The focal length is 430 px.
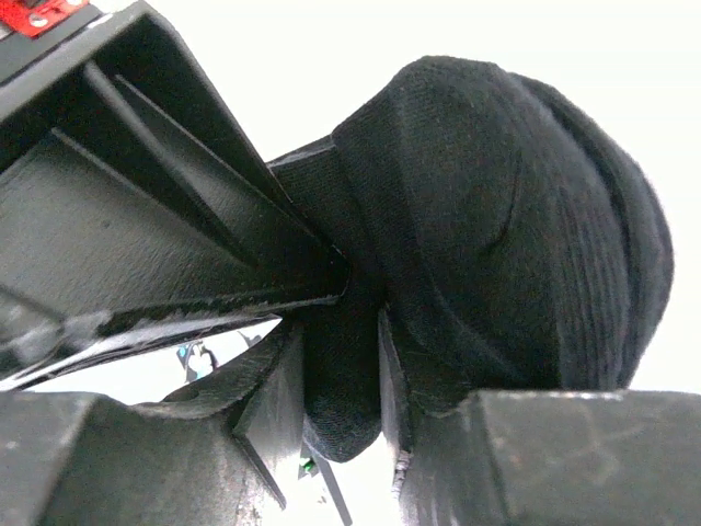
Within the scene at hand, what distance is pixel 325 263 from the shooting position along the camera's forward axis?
5.14 inches

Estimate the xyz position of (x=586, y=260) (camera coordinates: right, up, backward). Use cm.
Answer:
(4.7, 0.0, -8.8)

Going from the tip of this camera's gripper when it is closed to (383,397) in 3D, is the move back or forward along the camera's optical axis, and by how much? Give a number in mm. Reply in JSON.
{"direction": "back", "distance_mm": 19}

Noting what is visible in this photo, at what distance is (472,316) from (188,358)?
2.691 ft

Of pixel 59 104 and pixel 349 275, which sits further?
pixel 349 275

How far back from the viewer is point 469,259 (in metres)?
0.105

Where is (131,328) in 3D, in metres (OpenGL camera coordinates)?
(-0.042, -0.013, -0.079)

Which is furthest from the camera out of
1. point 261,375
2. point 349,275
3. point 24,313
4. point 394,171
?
point 349,275

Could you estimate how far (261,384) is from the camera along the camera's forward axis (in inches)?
3.24

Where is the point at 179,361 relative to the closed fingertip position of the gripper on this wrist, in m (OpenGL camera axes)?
(-0.361, -0.185, -0.721)

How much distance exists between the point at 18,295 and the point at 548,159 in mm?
97

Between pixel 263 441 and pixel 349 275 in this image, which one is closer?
pixel 263 441

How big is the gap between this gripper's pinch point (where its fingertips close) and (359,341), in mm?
12

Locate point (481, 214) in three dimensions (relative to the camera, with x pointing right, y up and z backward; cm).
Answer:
(2.8, 1.1, -9.8)

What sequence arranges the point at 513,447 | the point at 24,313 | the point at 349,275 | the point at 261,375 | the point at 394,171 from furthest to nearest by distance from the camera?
the point at 349,275 > the point at 394,171 > the point at 261,375 > the point at 24,313 > the point at 513,447

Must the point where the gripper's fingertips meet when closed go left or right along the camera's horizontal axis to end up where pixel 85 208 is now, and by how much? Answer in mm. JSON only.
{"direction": "left", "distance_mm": 47}

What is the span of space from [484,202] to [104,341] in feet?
0.265

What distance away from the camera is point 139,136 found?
0.086 m

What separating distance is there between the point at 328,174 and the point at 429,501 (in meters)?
0.096

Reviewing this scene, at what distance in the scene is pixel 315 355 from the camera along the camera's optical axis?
141 millimetres

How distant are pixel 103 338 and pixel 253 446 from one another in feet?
0.106

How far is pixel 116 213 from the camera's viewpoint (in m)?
0.086

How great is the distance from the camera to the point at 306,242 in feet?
0.411

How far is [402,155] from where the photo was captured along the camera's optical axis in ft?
0.364

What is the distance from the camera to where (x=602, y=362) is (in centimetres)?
9.2
